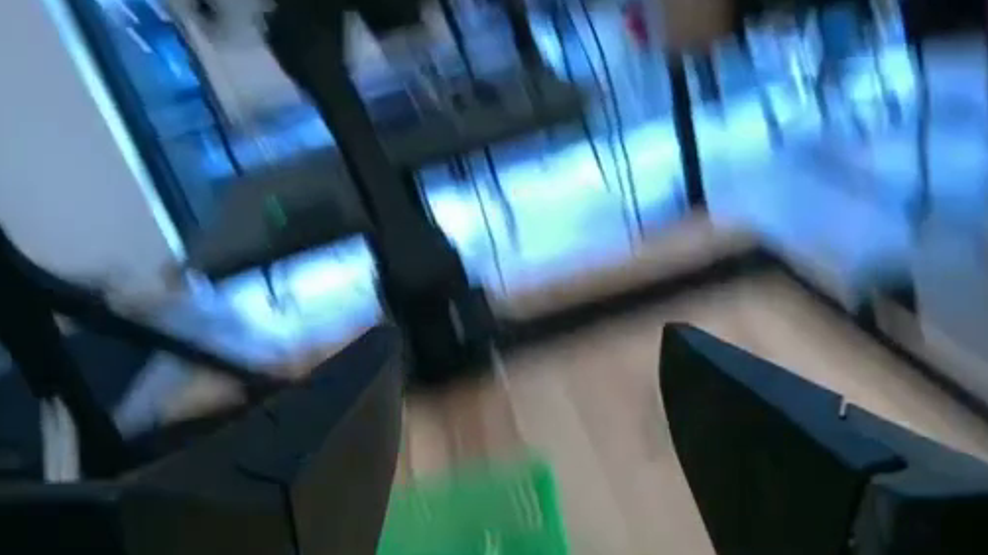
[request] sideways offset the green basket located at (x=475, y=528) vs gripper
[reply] The arm's lateral step to align the jaws with the green basket is 1.5 centimeters to the left.
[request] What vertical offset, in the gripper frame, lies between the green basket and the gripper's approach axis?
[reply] For the arm to point straight at the green basket, its up/down shift in the gripper's own frame is 30.5 centimeters down.
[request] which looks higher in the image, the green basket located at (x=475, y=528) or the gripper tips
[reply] The gripper tips are higher in the image.
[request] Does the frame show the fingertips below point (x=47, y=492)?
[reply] No.
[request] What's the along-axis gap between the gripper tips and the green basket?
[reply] In the gripper's forward direction, the gap from the tips to the green basket measures 26.5 centimeters.
